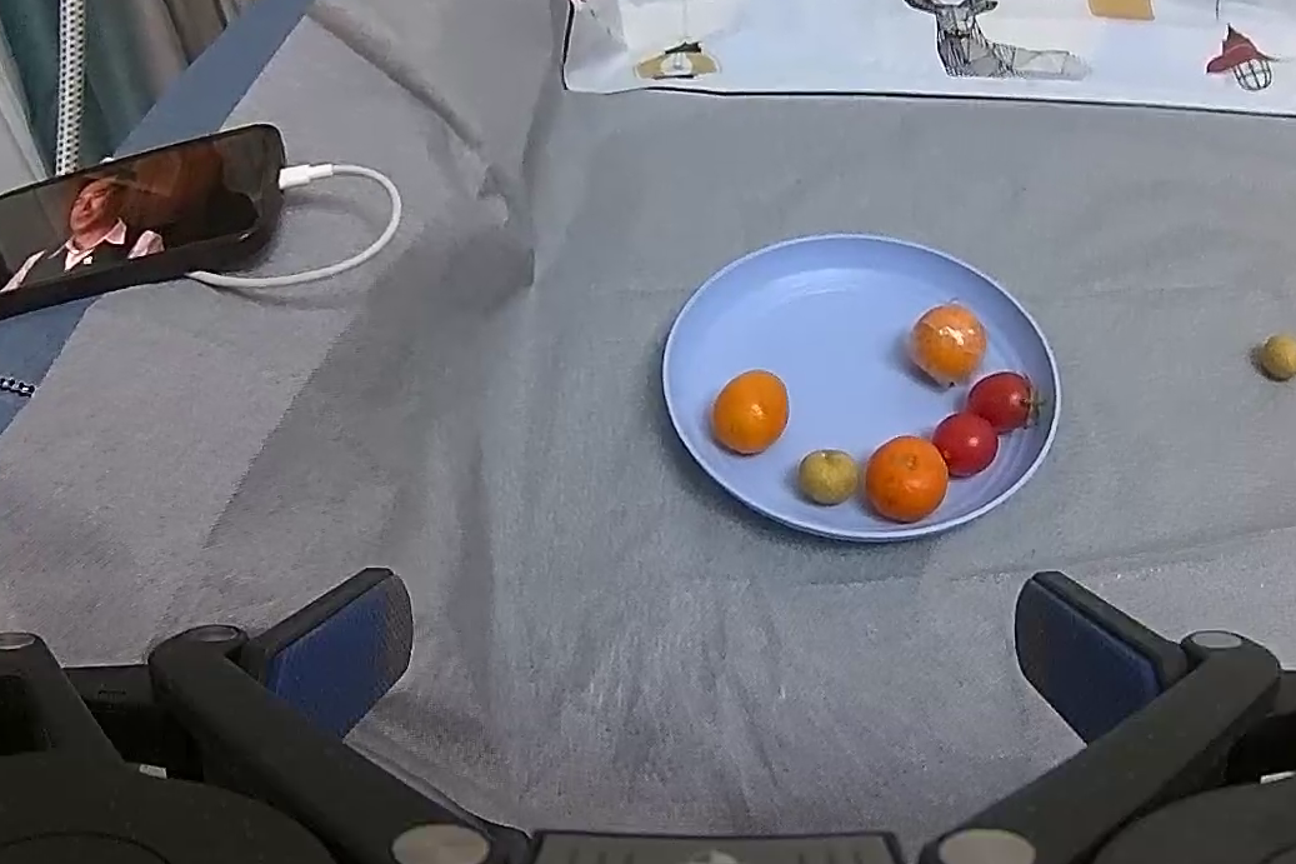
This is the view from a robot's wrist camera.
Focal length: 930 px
Prompt: Would moving the small yellow fruit @ (1284, 356) left or right bring it to the horizontal centre of the image?
Options: left | right
Response: left

Prompt: Is the small yellow fruit @ (1284, 356) down or up from the black phone, going by the image?
Options: down | up
Response: down

Prompt: In the photo, is the small yellow fruit @ (1284, 356) further right or further left than the blue plate @ (819, 311)?
Options: left | right
Response: right

Prompt: Tell me the move, in the camera's own directions (left/right, up/down, forward/back), that brings the black phone @ (200, 204) to where the blue plate @ (819, 311) is.
Options: left 9.8 inches, up 1.4 inches, forward 6.6 inches | right 9.8 inches, down 1.4 inches, forward 6.6 inches | right 9.8 inches, up 1.4 inches, forward 6.6 inches | left 9.8 inches, down 1.4 inches, forward 6.6 inches
Response: right 9.8 inches, down 1.4 inches, forward 6.6 inches

Prompt: Is the blue plate @ (819, 311) narrow enough to be grasped by fingers that can open only to 20 inches?
Options: Yes | No
Response: Yes

